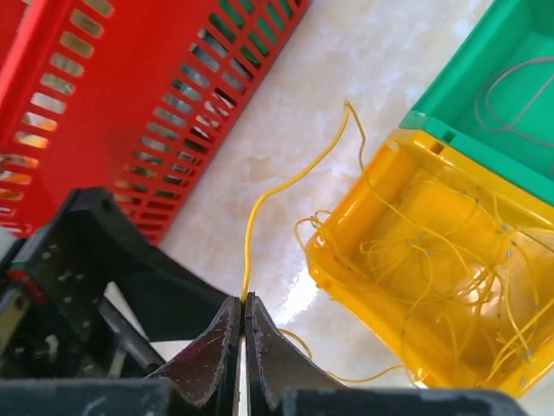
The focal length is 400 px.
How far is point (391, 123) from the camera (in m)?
0.35
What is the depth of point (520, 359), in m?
0.21
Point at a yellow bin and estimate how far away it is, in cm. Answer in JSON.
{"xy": [456, 265], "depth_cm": 30.2}
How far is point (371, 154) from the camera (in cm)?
35.6
